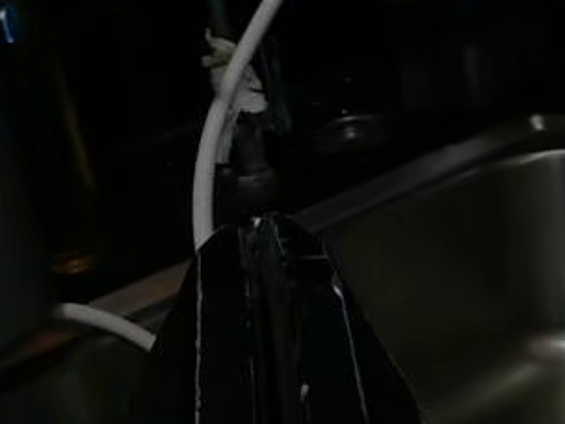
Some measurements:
Operator: Which is farther out, point (x=78, y=348) or point (x=437, y=281)? Answer in JSON.
Robot: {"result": "point (x=437, y=281)"}
Operator: What distance separates point (x=335, y=384) from the camera? (Unit: inches) Answer in JSON.
Robot: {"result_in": 2.9}
Operator: Estimate the distance that separates point (x=402, y=99) and point (x=482, y=64). (Unit: inches) Answer in JSON.
Robot: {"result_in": 3.0}
Operator: How long would a straight line from point (x=264, y=408) to point (x=78, y=348) be? (Unit: inches) Answer in JSON.
Robot: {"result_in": 16.6}
Operator: Estimate the distance between the camera and point (x=264, y=408). (Unit: inches) Answer in JSON.
Robot: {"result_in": 2.9}
Operator: Check whether point (x=144, y=406) lies at a greater depth than point (x=482, y=64). Answer in JSON.
Robot: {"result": false}
